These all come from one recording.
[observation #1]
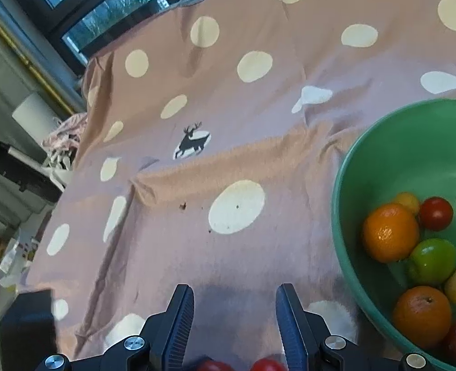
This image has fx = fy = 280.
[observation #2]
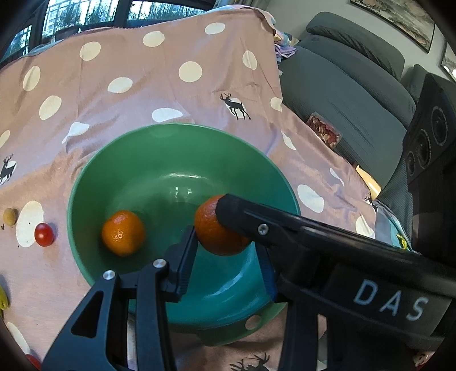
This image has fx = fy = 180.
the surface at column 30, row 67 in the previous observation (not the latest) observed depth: 93.6 cm
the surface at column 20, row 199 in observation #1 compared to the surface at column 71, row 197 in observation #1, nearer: the surface at column 71, row 197 in observation #1
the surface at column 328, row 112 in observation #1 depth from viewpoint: 29.9 cm
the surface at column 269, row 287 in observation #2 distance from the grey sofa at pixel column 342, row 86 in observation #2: 74.8 cm
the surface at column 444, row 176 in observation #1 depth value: 18.6 cm
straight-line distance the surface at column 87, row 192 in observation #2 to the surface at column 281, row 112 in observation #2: 57.1 cm
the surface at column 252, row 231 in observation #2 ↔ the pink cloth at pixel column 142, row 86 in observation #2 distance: 45.3 cm
